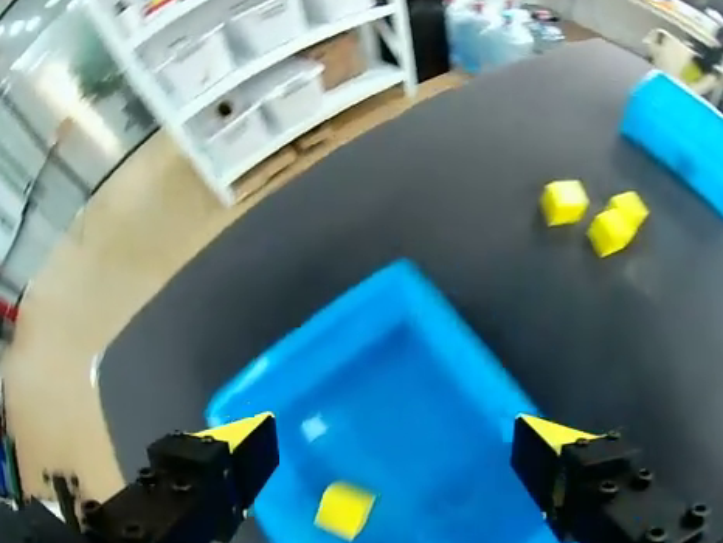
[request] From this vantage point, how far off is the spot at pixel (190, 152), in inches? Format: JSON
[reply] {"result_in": 46.7}
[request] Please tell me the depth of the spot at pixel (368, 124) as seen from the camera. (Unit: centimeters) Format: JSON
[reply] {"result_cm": 151.6}
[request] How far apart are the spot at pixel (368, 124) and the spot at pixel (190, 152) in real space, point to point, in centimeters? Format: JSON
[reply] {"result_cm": 85.1}
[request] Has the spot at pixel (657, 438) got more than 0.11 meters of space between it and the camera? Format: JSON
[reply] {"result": true}
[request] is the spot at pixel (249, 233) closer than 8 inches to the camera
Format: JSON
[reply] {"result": false}
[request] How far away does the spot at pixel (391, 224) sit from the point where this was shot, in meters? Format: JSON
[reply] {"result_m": 0.314}
